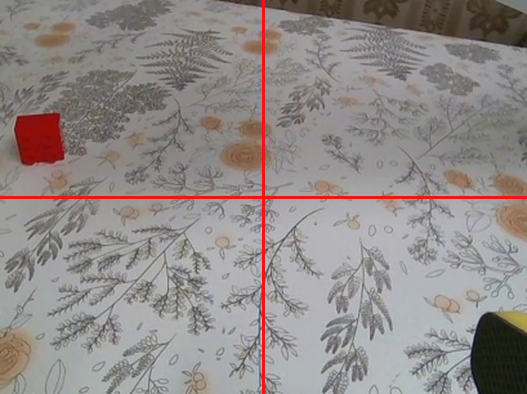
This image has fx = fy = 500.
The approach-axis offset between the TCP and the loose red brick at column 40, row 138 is 26.7 cm.
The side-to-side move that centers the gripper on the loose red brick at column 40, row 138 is 13.4 cm left.
